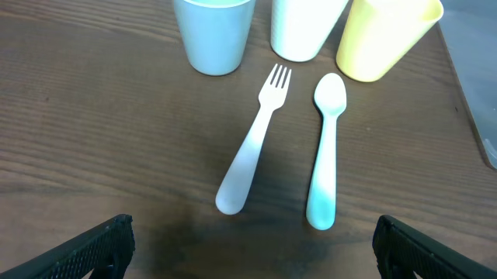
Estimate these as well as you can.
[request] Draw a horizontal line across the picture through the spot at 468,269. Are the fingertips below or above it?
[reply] Above
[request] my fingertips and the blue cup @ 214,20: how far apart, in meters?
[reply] 0.165 m
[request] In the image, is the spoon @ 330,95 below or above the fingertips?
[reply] Above
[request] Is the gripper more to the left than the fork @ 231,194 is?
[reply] No
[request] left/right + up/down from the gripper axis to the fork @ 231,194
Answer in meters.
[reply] 0.013 m to the left and 0.051 m down
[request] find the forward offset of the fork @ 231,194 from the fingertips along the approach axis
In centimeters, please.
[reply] 8.5 cm
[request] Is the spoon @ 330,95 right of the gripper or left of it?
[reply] Right
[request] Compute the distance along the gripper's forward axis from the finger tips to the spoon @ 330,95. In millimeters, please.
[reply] 177 mm
